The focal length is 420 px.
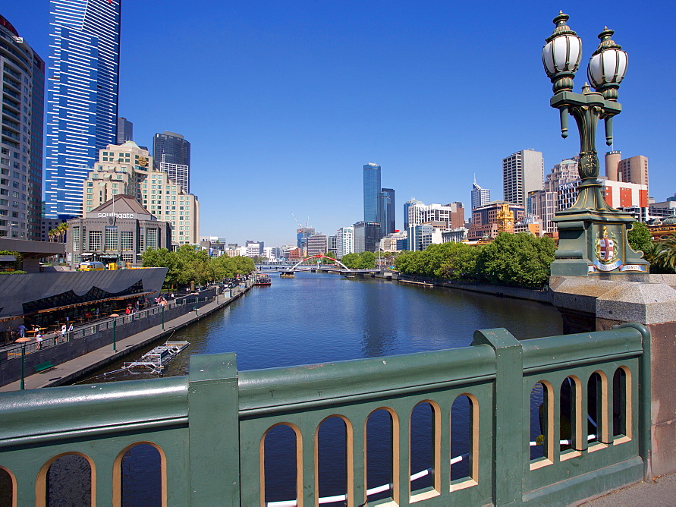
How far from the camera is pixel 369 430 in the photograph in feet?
52.6

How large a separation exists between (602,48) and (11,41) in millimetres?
98021

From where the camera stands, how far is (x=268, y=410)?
9.01 ft

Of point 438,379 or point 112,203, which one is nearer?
point 438,379

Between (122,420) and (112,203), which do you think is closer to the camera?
(122,420)

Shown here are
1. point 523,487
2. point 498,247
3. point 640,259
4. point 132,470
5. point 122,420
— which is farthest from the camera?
point 498,247

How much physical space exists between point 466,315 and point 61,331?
3797cm

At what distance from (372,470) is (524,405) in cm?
1069

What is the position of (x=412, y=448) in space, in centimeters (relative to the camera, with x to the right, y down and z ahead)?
(259, 674, 1452)

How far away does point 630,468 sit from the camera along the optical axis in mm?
4000

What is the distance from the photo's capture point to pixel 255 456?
9.00 feet

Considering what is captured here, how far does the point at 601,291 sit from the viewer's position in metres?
5.01

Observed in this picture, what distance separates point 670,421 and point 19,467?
5.44 m

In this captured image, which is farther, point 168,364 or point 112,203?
point 112,203

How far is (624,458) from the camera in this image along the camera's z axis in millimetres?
4067

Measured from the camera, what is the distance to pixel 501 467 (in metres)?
3.46

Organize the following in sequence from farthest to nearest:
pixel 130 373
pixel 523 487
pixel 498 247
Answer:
1. pixel 498 247
2. pixel 130 373
3. pixel 523 487

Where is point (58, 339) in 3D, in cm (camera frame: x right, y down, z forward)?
(-1553, 481, 2400)

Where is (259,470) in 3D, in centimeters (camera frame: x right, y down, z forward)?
(-51, 142, 278)

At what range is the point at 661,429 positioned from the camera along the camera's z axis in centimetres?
412

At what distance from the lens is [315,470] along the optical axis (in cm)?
300

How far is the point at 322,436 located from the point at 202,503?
1396 cm

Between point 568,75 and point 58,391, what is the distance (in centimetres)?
946
